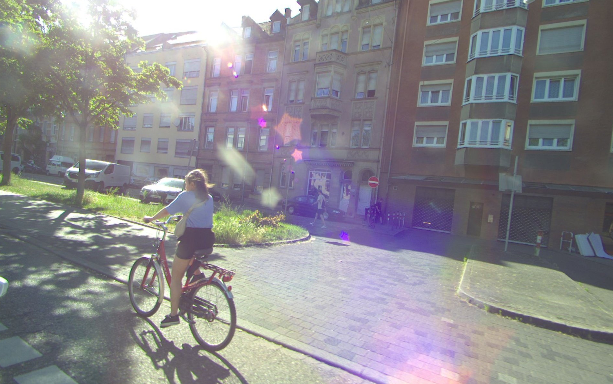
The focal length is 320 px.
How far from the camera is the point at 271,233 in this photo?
10405 mm

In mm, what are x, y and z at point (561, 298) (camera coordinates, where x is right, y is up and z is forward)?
(5047, -2035, 6248)

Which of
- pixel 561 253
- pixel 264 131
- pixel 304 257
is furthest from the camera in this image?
pixel 264 131

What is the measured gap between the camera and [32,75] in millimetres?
10086

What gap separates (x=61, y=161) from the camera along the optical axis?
38.4 m

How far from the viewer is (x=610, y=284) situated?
9133mm

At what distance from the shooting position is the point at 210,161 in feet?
105

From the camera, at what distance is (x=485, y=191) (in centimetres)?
1976

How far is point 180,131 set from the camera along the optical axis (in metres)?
34.5

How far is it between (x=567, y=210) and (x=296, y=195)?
18.0 m

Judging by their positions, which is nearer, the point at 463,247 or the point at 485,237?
the point at 463,247

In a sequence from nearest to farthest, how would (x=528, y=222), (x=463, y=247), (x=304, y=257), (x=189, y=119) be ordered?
(x=304, y=257) → (x=463, y=247) → (x=528, y=222) → (x=189, y=119)

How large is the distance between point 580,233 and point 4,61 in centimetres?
2756

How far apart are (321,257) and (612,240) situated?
2105cm

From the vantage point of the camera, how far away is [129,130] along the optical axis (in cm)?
3856

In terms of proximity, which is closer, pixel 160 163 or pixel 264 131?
pixel 264 131

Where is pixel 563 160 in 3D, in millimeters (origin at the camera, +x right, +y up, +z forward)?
(14386, 1665, 17850)

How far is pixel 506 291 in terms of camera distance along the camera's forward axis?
6.26 m

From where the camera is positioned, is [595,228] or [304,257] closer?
[304,257]

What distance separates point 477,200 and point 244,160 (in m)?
19.6

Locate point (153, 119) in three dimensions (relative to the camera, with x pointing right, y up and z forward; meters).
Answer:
(-17.40, 7.87, 36.46)

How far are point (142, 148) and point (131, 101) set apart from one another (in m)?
26.9

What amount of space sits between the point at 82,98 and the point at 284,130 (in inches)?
698
